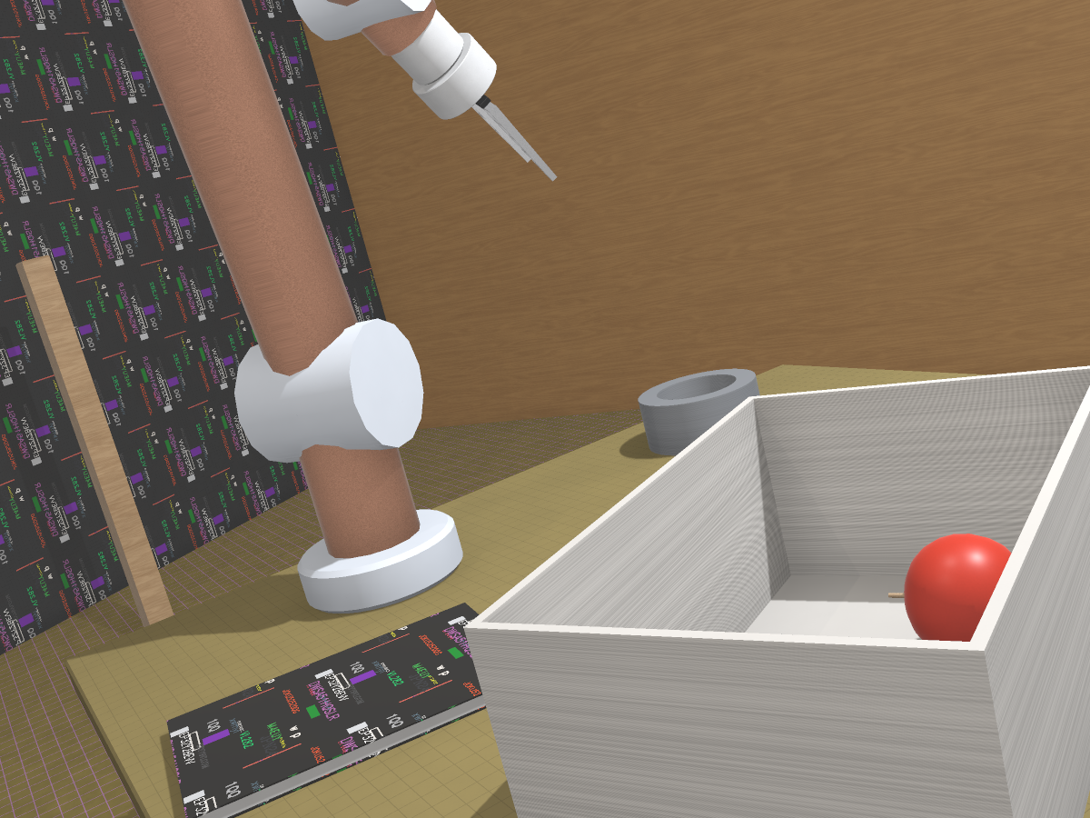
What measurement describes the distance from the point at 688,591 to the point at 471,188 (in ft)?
13.282

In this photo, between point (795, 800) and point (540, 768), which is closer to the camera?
point (795, 800)

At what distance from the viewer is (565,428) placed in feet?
14.466

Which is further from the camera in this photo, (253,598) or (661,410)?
(661,410)

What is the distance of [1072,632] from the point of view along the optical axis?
1.446 ft

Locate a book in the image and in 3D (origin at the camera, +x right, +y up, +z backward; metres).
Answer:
(325,716), at (-0.129, -0.181, -0.658)

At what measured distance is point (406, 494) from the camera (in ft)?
2.849

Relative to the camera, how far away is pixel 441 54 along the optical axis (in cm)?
113.1

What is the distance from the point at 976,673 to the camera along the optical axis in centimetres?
33.7

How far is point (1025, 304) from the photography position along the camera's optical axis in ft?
11.615

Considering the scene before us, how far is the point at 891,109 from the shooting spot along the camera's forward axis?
3.564m

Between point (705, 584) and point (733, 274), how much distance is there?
3.518 metres

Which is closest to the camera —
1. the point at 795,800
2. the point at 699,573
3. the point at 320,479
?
the point at 795,800

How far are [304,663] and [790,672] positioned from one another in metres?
0.474

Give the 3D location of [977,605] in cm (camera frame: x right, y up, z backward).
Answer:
(20.2, -9.2, -52.3)

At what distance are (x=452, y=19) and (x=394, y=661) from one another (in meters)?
3.961

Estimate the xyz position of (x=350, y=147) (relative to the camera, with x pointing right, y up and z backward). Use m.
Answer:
(-0.828, 1.110, -4.762)

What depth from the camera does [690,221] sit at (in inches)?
159.42
